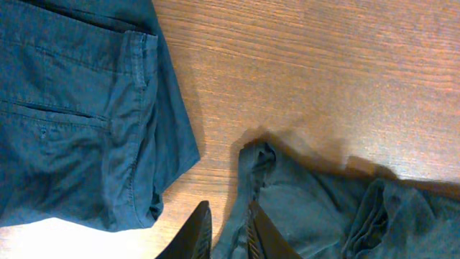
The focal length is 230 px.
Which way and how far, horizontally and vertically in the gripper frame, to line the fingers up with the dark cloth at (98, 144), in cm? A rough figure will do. Shift 15 centimetres left and 6 centimetres down.
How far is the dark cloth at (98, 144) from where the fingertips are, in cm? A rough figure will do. Close to 23 centimetres.
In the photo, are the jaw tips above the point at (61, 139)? No.
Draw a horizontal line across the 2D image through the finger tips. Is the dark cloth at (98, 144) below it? No.
